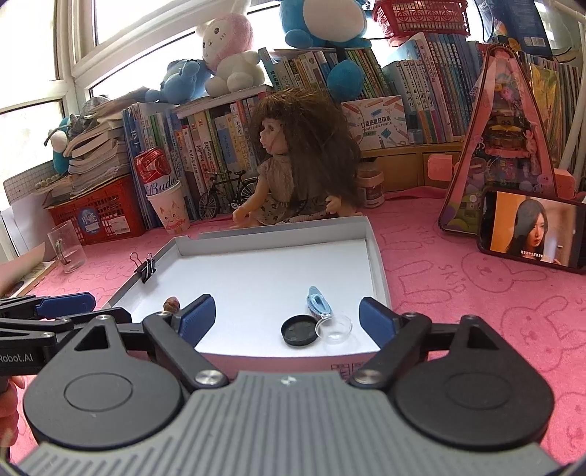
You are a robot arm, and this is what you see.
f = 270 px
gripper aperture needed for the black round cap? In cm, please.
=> 3.1
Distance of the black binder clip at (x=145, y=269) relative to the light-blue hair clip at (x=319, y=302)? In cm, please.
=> 24.4
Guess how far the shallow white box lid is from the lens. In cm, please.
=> 26.2
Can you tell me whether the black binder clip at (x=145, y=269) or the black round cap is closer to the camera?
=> black round cap
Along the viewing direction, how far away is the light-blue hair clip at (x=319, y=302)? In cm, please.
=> 25.8
